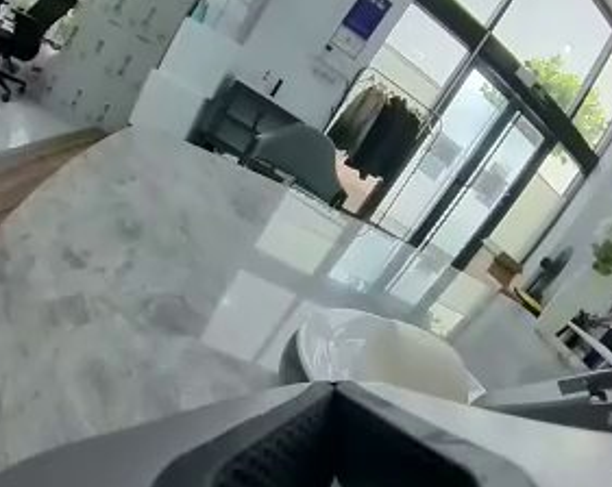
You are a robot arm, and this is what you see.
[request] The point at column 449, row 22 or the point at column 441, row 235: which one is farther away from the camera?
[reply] The point at column 441, row 235
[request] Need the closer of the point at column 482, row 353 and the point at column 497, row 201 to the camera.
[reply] The point at column 482, row 353
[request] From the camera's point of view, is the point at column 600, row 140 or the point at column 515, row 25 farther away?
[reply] The point at column 600, row 140
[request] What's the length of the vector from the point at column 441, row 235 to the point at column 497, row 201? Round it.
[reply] 0.9 meters
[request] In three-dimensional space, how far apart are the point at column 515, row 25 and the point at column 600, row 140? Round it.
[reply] 2.1 meters
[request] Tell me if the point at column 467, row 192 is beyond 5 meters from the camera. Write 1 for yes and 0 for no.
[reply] 0
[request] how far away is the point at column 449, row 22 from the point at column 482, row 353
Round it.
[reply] 3.7 meters
